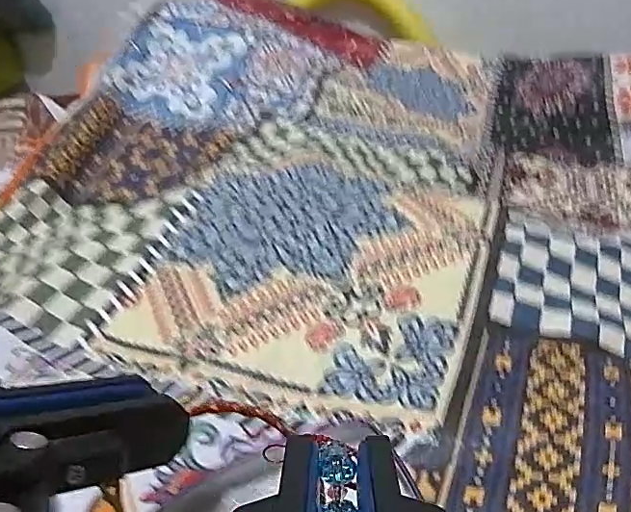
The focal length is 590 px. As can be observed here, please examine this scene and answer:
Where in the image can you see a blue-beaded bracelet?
(338,492)

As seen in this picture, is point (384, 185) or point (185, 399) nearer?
point (185, 399)

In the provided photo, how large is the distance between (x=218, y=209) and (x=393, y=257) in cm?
11.2

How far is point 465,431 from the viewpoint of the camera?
0.220m

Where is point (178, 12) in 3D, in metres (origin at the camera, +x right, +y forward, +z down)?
(-0.154, 0.626, -0.279)

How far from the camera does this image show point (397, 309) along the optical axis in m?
0.273

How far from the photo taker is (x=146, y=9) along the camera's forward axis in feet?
2.097

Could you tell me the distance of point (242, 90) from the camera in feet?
1.892

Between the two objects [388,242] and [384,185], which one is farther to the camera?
[384,185]

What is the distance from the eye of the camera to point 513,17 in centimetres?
122.3

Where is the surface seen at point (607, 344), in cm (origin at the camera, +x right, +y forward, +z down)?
(13.6, 25.2, 3.9)

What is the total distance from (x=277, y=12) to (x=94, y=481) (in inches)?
26.38

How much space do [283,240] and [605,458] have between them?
192 mm

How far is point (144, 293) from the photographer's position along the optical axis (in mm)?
304

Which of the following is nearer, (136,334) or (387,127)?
(136,334)

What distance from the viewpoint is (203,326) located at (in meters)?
0.280

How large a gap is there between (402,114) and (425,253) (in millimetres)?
302

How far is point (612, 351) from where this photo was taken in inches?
9.73
